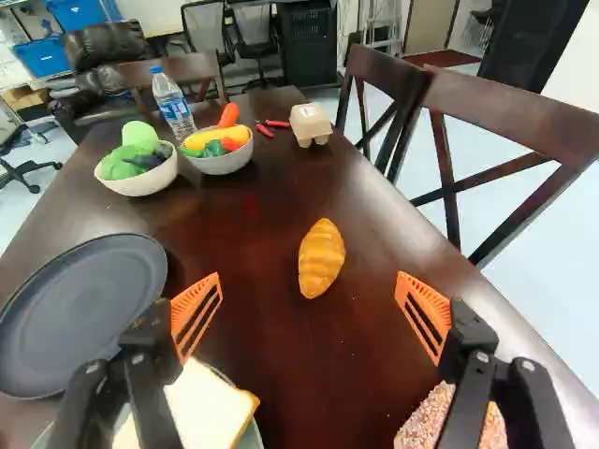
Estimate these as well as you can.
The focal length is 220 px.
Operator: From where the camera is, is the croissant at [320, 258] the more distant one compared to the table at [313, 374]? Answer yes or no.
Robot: Yes.
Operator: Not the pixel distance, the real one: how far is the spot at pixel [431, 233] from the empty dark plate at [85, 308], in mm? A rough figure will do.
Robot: 553
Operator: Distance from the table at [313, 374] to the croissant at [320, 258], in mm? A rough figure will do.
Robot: 139
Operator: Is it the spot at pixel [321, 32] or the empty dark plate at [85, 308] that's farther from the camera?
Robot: spot at pixel [321, 32]
